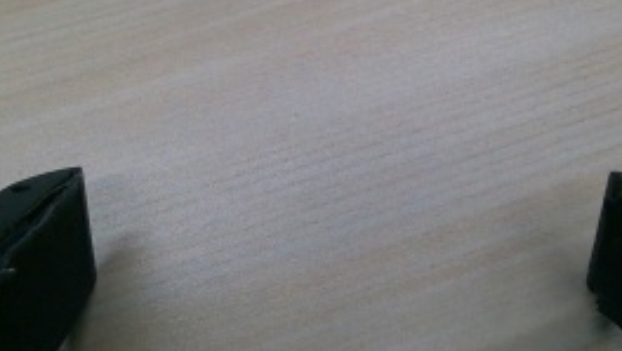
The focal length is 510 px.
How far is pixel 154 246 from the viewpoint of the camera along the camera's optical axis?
0.339 feet

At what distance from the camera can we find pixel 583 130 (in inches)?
4.57

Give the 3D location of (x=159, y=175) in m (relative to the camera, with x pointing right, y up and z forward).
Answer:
(-0.033, 0.000, 0.110)

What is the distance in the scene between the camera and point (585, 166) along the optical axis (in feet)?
0.369

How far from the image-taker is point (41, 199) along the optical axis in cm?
7.5

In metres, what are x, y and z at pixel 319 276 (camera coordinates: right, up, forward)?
(0.001, -0.020, 0.102)

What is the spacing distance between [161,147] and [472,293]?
7.2cm

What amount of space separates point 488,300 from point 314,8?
8.0 centimetres

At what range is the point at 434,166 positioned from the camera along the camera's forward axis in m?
0.112

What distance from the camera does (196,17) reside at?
0.419 feet

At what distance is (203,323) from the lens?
0.098m

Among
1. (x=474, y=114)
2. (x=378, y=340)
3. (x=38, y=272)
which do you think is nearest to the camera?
(x=38, y=272)

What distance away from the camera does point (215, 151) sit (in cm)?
11.2

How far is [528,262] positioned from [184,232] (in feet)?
0.228

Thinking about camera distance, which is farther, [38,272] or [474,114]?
[474,114]

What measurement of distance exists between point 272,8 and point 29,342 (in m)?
0.093

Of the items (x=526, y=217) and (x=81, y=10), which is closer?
(x=526, y=217)

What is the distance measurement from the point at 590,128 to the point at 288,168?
0.068m

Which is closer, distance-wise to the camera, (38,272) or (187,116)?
(38,272)

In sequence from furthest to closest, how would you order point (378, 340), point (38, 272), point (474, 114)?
point (474, 114)
point (378, 340)
point (38, 272)

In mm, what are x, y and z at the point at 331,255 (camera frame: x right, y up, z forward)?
(4, -16, 103)

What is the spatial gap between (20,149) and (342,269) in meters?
0.076

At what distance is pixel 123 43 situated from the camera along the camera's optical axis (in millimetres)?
124
